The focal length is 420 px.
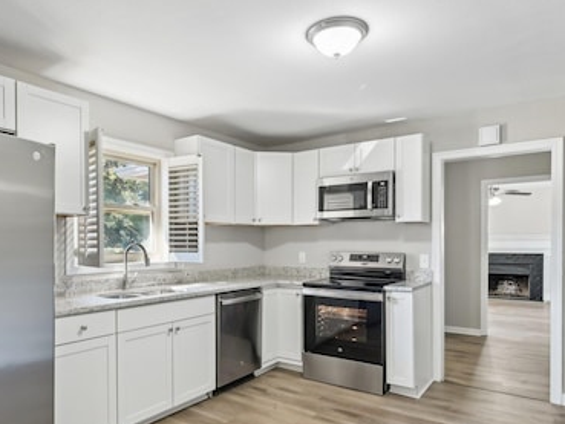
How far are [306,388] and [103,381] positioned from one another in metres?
1.87

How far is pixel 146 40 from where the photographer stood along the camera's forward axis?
2528mm

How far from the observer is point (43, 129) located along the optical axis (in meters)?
2.59

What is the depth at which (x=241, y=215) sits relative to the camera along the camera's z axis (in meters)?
4.39

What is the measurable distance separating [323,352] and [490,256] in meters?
7.00

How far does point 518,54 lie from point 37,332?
128 inches

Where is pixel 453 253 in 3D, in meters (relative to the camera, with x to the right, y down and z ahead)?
(2.48, 0.63, 6.22)

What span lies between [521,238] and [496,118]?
6636 millimetres

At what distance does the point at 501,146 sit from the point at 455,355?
2.49m

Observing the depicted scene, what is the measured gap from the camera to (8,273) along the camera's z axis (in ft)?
6.29

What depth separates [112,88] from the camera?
10.6 feet

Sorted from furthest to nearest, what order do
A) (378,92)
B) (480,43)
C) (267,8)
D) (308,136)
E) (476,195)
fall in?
1. (476,195)
2. (308,136)
3. (378,92)
4. (480,43)
5. (267,8)

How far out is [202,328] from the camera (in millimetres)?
3304

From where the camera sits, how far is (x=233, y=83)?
323 cm

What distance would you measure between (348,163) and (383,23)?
6.46 feet

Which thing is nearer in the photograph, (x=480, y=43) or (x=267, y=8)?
(x=267, y=8)

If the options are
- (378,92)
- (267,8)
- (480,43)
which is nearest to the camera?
(267,8)

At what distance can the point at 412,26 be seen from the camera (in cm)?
245

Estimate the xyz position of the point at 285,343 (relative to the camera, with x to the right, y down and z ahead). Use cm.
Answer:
(2, 134, 414)

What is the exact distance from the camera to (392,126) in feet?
14.5

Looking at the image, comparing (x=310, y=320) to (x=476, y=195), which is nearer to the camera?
(x=310, y=320)

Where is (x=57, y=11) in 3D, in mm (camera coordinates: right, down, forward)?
(-1165, -1024, 2193)

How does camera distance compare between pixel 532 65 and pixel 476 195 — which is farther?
pixel 476 195
